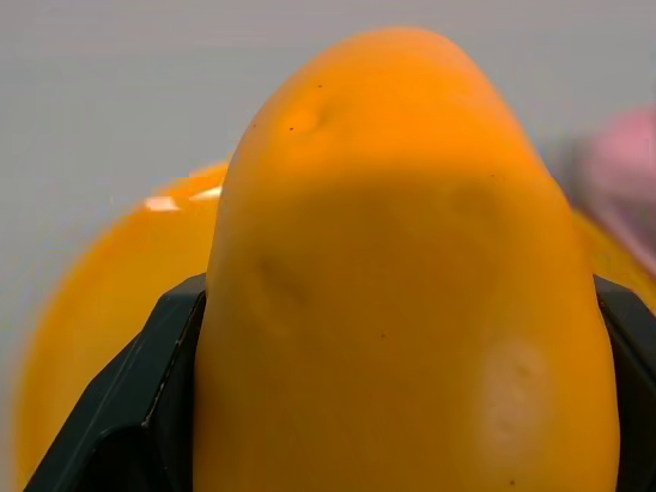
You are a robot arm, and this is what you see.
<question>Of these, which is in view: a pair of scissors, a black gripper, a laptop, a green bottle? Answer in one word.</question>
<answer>gripper</answer>
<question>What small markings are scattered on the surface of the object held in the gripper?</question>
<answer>tiny dark specks</answer>
<question>What's the camera's distance to the point near x=404, y=296?</question>
<answer>59 mm</answer>
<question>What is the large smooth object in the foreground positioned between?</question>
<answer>two black gripper fingers</answer>
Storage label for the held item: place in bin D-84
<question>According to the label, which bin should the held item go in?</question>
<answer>D-84</answer>
<question>Estimate depth: the spot at pixel x=193, y=417.</question>
<answer>69 mm</answer>
